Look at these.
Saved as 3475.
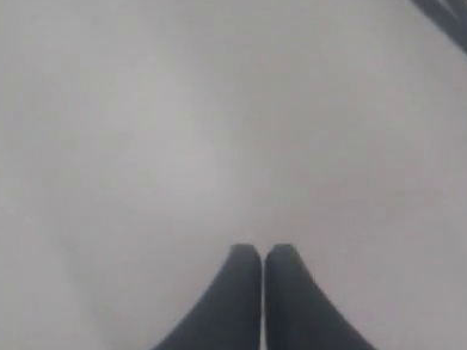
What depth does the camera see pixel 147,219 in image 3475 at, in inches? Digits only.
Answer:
9.1
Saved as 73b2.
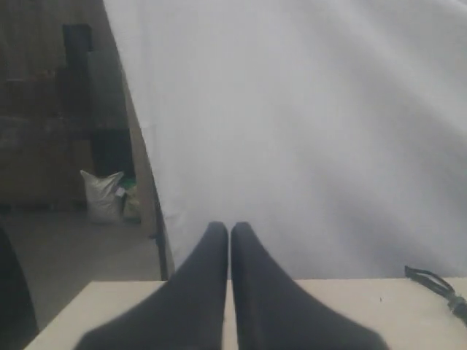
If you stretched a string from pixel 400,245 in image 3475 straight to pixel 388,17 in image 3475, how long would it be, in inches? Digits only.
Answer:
3.4
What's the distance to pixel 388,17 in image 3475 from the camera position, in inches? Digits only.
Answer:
8.6
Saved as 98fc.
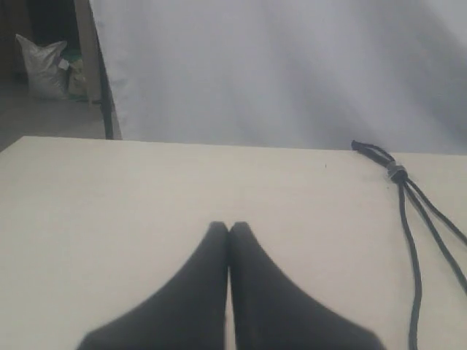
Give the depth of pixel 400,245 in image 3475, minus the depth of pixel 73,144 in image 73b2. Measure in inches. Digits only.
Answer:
-129.1
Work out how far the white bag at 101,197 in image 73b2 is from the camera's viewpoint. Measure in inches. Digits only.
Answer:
128.1
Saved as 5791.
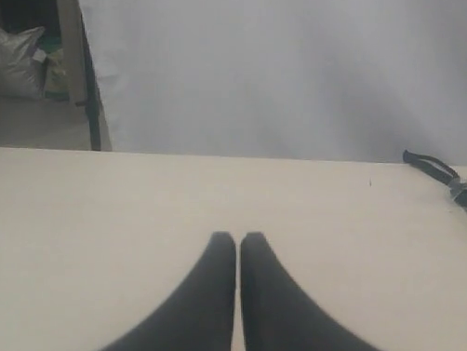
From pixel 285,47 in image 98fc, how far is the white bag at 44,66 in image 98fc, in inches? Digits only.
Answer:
106.4
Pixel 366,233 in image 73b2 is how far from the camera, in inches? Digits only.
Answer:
38.5
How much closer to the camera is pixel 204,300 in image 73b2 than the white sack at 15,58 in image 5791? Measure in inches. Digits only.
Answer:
116.5
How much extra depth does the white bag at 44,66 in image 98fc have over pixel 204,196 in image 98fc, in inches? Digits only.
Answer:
95.1
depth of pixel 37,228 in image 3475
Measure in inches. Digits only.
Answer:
9.3
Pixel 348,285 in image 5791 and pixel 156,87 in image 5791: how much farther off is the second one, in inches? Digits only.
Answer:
20.7
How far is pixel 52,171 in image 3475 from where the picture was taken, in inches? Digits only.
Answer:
9.3
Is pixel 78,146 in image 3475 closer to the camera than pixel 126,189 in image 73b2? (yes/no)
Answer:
yes
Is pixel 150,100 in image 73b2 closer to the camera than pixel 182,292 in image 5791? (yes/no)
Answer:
no
